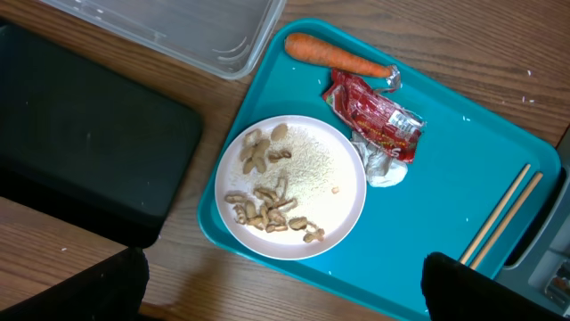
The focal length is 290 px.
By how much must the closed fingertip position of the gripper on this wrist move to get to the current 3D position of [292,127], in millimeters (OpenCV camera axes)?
(9, -75, 259)

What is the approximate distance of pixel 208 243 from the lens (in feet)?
1.28

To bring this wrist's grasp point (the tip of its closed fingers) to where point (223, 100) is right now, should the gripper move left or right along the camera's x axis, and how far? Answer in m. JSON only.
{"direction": "left", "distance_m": 0.075}

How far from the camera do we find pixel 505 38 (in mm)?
351

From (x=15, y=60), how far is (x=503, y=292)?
0.47 meters

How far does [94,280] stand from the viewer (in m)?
0.07

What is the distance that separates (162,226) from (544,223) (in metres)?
0.50

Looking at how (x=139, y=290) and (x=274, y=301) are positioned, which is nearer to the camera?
(x=139, y=290)

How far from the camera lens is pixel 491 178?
0.39 m

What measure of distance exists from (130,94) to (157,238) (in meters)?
0.19

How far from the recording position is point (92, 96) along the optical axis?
1.127ft

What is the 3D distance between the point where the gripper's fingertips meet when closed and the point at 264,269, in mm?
330

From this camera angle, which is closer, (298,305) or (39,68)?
(39,68)

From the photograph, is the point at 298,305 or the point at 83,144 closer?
the point at 83,144

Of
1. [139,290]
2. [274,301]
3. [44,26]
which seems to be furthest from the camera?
[274,301]

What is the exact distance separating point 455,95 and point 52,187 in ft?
1.69

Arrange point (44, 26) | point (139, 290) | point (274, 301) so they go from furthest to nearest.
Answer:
point (274, 301)
point (44, 26)
point (139, 290)

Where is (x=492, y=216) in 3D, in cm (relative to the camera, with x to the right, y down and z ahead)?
(28.5, 7.6, 39.5)

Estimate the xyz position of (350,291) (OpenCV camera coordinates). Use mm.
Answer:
(92, 184, 408)

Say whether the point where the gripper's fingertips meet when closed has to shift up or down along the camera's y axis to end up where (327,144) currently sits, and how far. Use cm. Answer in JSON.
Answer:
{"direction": "up", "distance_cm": 5.5}

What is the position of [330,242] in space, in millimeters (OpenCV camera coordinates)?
(59, 107, 380)

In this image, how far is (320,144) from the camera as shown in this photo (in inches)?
14.15

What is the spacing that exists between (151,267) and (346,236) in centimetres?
27.1

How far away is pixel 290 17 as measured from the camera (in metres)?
0.34

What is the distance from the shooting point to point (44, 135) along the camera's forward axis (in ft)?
1.15

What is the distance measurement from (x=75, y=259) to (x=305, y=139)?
349 millimetres

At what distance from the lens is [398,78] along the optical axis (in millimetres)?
346
